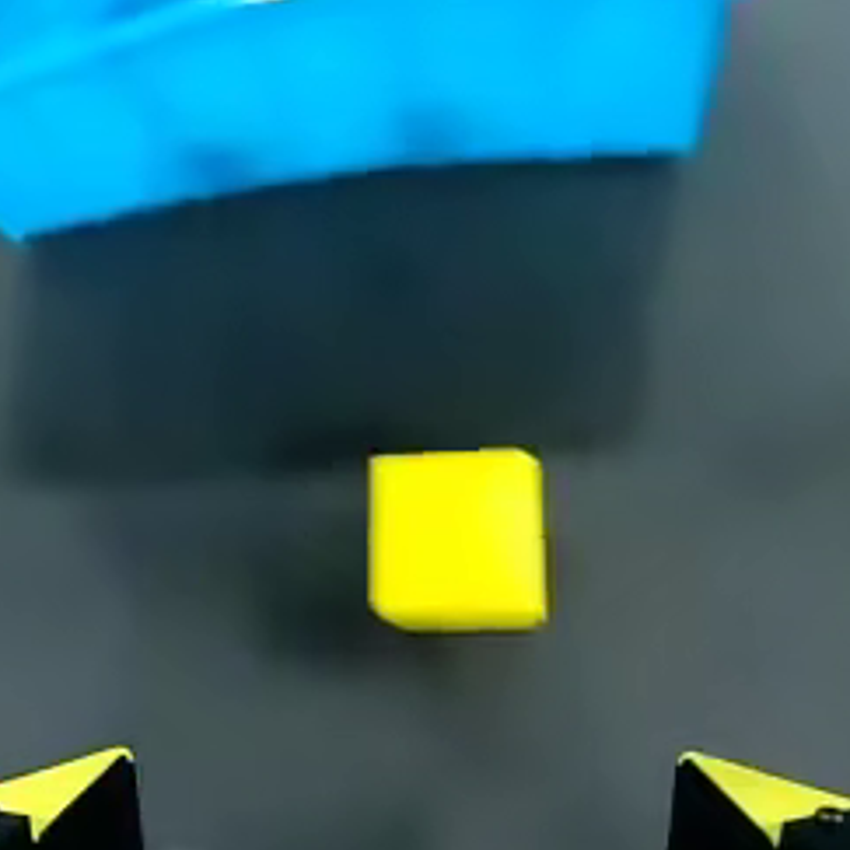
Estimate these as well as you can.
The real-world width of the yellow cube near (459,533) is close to 3.3 centimetres.
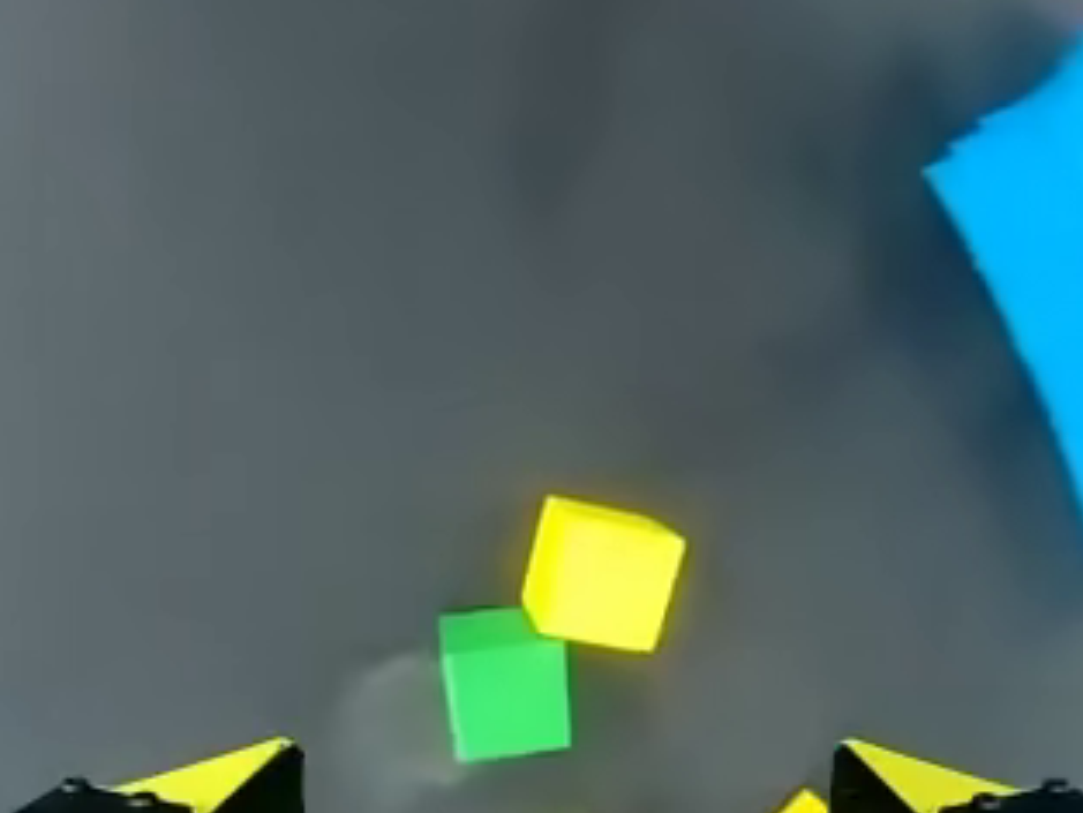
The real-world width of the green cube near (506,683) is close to 3.0 centimetres.
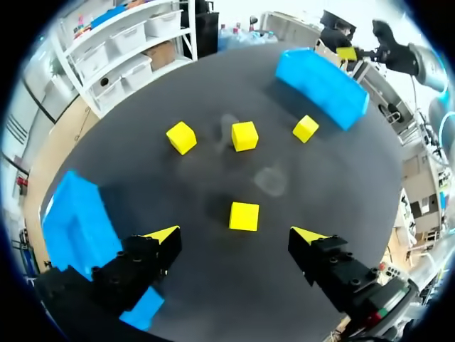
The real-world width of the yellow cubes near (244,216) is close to 3.1 centimetres.
